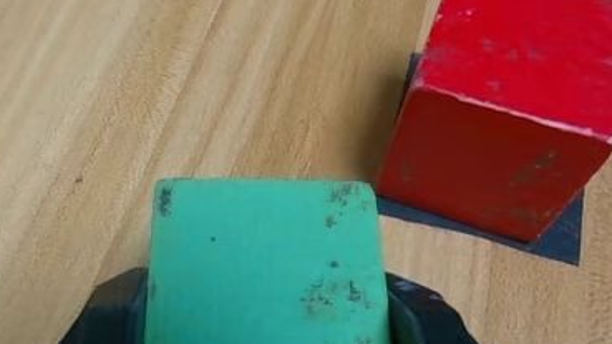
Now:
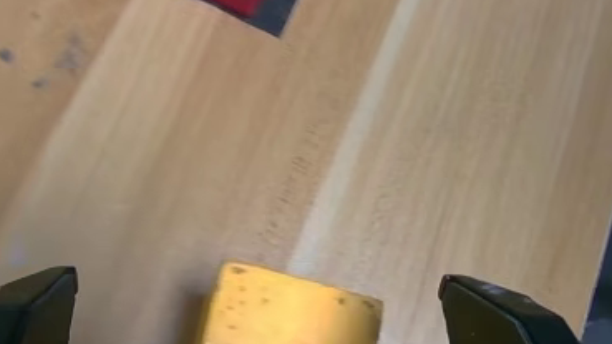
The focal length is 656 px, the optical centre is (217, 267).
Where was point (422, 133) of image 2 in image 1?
out of view
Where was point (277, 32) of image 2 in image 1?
[574, 258]
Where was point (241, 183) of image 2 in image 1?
out of view
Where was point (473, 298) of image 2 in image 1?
on the gripper
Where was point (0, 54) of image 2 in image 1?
out of view
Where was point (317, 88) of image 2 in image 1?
out of view
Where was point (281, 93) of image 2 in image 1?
out of view
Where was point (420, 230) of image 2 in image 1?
out of view
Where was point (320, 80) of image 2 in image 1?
out of view
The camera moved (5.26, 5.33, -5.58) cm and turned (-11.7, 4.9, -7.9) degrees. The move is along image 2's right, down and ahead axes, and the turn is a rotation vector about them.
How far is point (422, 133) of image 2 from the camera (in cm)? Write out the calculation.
In image 1: out of view, so can't triangulate
Depth by eye ≈ 20.8 cm
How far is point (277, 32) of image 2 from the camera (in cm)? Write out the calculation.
In image 1: (574, 258)
Lens distortion: small
Without the rotation = (574, 258) rotated by (11.7, -4.9, 7.9) degrees = (516, 170)
Parallax in x = 516 - 277 = 239 px
Pixels from centre = 516 - 217 = 299 px
Depth = (focal length * move right - pixels from centre * move ahead) / parallax = (656 * 5.26 - 299 * (-5.58)) / 239 = (3450.56 - (-1668.42)) / 239 = 5118.98 / 239 = 21.4 cm
